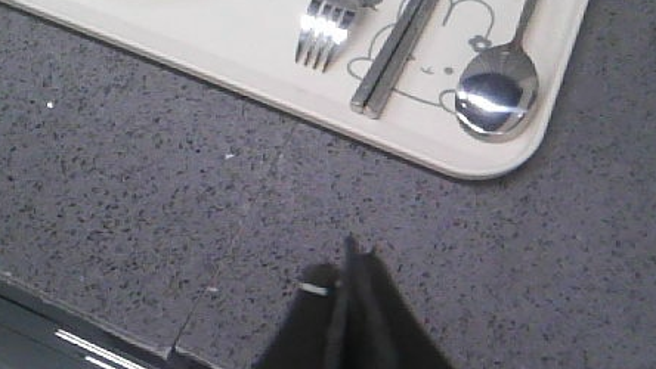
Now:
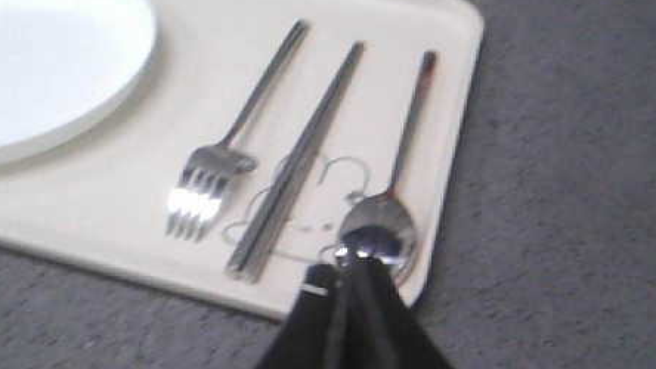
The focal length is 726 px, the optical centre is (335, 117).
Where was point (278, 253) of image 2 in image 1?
[400, 91]
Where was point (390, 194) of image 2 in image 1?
[515, 44]
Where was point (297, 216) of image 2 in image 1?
[420, 56]
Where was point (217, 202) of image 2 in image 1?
[343, 35]
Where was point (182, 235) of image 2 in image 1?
[310, 64]
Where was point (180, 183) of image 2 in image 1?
[308, 12]
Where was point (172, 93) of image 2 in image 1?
out of view
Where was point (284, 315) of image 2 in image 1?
[405, 153]
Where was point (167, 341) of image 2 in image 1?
[296, 164]
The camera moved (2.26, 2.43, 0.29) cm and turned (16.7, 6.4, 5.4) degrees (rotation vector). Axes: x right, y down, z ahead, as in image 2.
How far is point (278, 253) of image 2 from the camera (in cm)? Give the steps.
Same point in image 1: (400, 91)
Lens distortion: small
With the camera's turn undone = (400, 91) rotated by (-16.7, -6.4, -5.4) degrees = (326, 304)
Parallax in y = 304 - 253 = 51 px
Pixels from centre = 304 - 117 = 187 px
Depth = (focal length * move down - pixels from centre * move ahead) / parallax = (726 * 2.43 - 187 * 0.29) / 51 = (1764.18 - 54.23) / 51 = 1709.95 / 51 = 33.5 cm
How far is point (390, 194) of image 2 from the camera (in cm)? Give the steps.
Same point in image 1: (515, 44)
Lens distortion: small
With the camera's turn undone = (515, 44) rotated by (-16.7, -6.4, -5.4) degrees = (434, 244)
Parallax in y = 244 - 194 = 50 px
Pixels from centre = 244 - 117 = 127 px
Depth = (focal length * move down - pixels from centre * move ahead) / parallax = (726 * 2.43 - 127 * 0.29) / 50 = (1764.18 - 36.83) / 50 = 1727.35 / 50 = 34.5 cm
